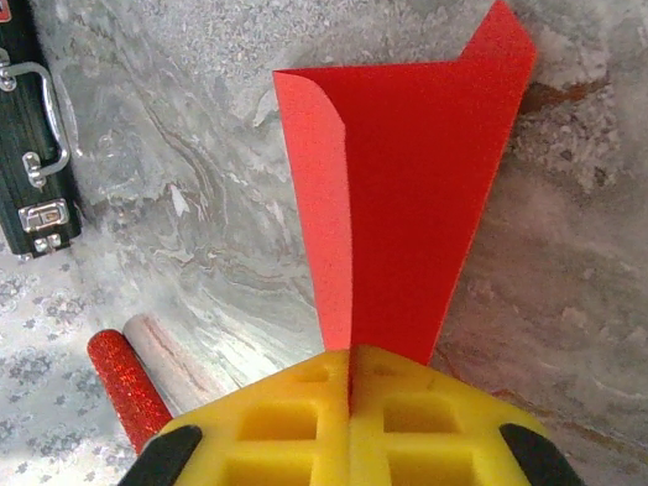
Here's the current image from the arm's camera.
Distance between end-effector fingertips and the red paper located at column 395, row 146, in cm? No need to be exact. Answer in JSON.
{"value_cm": 4}
